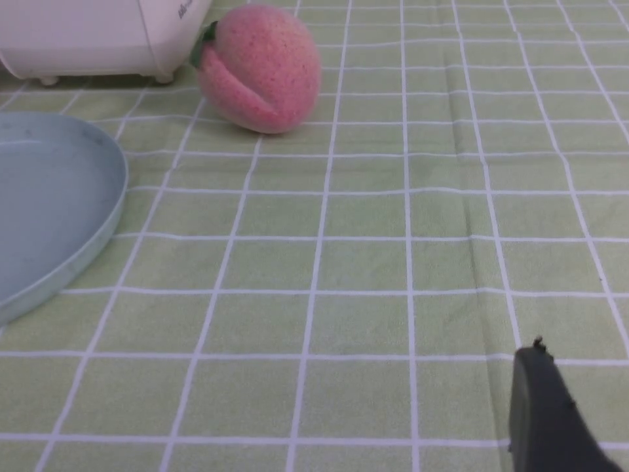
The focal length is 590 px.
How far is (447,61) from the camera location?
1.488 ft

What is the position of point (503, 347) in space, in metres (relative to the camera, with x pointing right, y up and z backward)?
(0.082, -0.048, -0.252)

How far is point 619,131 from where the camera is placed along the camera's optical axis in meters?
0.364

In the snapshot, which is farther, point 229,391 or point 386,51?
point 386,51

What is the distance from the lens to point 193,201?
1.145 ft

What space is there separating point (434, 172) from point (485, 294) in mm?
100

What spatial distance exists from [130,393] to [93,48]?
0.851 feet

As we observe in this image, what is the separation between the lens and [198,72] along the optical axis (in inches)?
14.56

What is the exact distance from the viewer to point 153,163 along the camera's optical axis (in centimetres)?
38.0

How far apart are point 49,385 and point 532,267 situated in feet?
0.739

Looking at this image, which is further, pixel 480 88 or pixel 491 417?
pixel 480 88

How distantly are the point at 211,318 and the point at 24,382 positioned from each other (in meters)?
0.081

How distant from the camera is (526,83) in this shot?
0.418 metres

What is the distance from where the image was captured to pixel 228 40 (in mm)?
358

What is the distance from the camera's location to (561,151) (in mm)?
355

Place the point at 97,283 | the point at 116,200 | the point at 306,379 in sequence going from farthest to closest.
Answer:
the point at 116,200 → the point at 97,283 → the point at 306,379

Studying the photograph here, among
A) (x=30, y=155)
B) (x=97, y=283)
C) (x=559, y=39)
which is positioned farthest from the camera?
(x=559, y=39)

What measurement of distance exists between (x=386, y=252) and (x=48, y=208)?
19.4 centimetres

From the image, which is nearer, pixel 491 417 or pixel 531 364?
pixel 531 364

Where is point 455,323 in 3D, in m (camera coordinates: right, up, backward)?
(0.064, -0.040, -0.265)

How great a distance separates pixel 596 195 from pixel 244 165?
0.679ft

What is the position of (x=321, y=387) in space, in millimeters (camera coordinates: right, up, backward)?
(3, -63, -247)

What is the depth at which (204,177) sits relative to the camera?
0.366 meters
